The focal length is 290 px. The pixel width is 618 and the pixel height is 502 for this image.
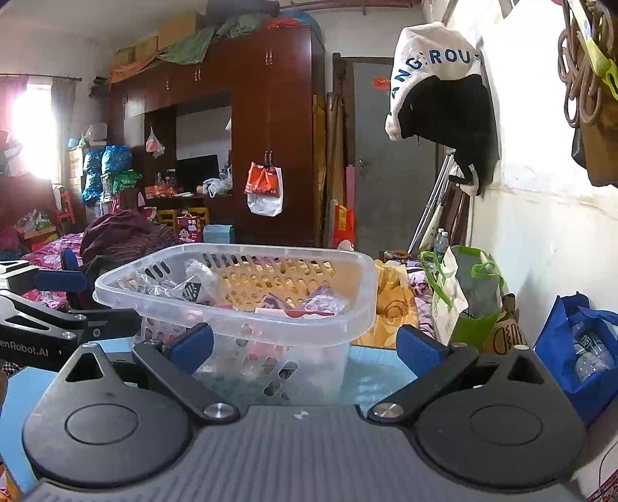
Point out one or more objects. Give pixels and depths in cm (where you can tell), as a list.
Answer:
- basket (309, 329): 18.3 cm
- green-and-white bag (467, 301): 63.9 cm
- blue bag (579, 348)

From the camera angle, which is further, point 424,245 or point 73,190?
point 73,190

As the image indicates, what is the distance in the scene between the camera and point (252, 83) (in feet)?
7.382

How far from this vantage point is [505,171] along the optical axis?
0.908 m

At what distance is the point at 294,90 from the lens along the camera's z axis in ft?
7.207

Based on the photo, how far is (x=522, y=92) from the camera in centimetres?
64.8

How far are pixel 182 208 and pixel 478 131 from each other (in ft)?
9.003

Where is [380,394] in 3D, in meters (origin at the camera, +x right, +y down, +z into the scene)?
(0.081, 0.146, 0.278)

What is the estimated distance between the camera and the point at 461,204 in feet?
4.536

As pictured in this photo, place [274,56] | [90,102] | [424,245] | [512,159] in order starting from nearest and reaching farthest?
[512,159], [424,245], [274,56], [90,102]

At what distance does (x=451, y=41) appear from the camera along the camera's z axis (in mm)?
931

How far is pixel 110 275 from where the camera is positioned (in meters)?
0.277

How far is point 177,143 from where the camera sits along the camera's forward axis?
3113 mm

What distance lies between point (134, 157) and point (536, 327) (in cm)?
375.0

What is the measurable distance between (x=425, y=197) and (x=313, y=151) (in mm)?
1123

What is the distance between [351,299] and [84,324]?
0.936 ft

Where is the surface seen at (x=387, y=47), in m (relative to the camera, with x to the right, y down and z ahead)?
(0.829, -2.148, 2.269)

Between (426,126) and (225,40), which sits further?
(225,40)
